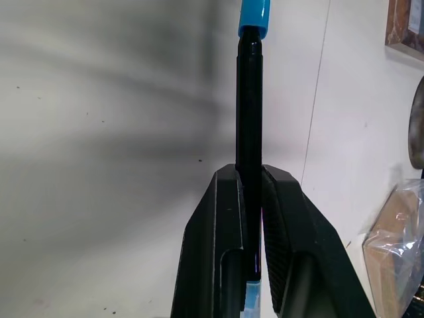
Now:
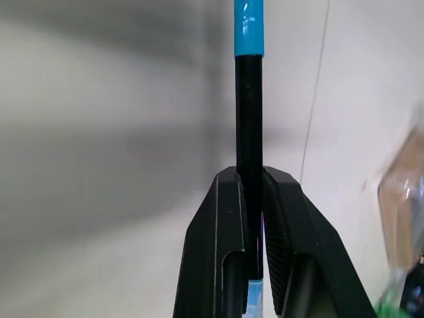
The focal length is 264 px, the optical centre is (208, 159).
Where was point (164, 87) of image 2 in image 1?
[181, 189]
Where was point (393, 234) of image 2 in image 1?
[379, 289]
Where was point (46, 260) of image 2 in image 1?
out of view
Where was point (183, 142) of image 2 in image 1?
hidden
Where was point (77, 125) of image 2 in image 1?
[115, 227]
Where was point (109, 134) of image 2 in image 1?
[138, 231]
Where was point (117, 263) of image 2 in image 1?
out of view
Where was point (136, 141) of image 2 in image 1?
[157, 233]
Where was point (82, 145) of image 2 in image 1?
[118, 241]
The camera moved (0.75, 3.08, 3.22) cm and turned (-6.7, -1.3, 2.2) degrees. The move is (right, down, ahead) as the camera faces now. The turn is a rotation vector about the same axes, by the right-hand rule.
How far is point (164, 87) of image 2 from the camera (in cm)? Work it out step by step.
Match in image 1: (181, 189)
Lens distortion: small
With the camera's turn undone = (181, 189) rotated by (6.7, 1.3, -2.2) degrees = (188, 159)
Disparity in y = 159 - 87 = 72 px
Pixels from centre = 159 - 159 = 0 px
Depth = (focal length * move down - pixels from centre * move ahead) / disparity = (264 * 3.08 - 0 * 3.22) / 72 = (813.12 - 0) / 72 = 813.12 / 72 = 11.3 cm
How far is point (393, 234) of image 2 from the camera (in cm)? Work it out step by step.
Match in image 1: (379, 289)
Lens distortion: small
With the camera's turn undone = (379, 289) rotated by (6.7, 1.3, -2.2) degrees = (383, 248)
Disparity in y = 248 - 234 = 14 px
Pixels from centre = 248 - 159 = 89 px
Depth = (focal length * move down - pixels from centre * move ahead) / disparity = (264 * 3.08 - 89 * 3.22) / 14 = (813.12 - 286.58) / 14 = 526.54 / 14 = 37.6 cm
